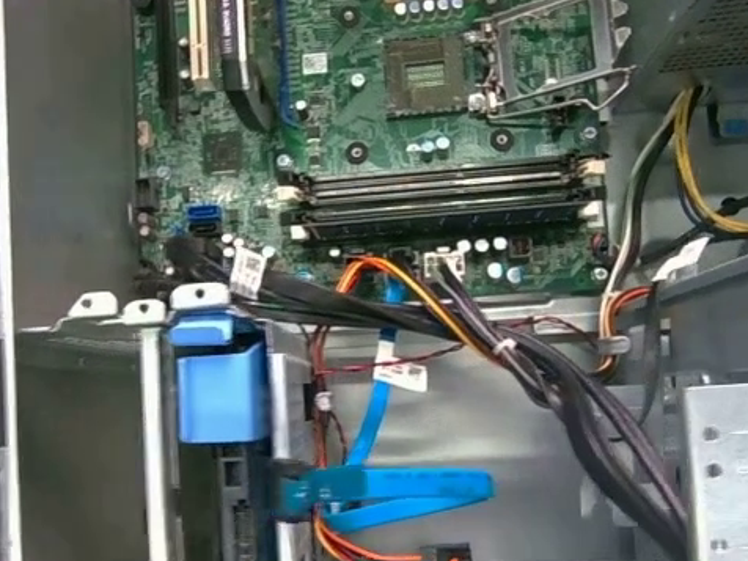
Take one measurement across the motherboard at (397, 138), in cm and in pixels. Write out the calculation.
Actual size ≈ 24.3 cm
Opposite edges: (137, 138), (602, 138)
Size in pixels = 602 - 137 = 465 px
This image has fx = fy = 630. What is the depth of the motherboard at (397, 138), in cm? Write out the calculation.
Depth = focal length * actual size / size in pixels = 630 * 24.3 / 465 = 32.9 cm
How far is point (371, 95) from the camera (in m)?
0.327
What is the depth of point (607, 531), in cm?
32.1
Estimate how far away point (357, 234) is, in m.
0.311
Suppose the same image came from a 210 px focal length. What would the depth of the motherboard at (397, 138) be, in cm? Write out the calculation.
Depth = focal length * actual size / size in pixels = 210 * 24.3 / 465 = 11.0 cm
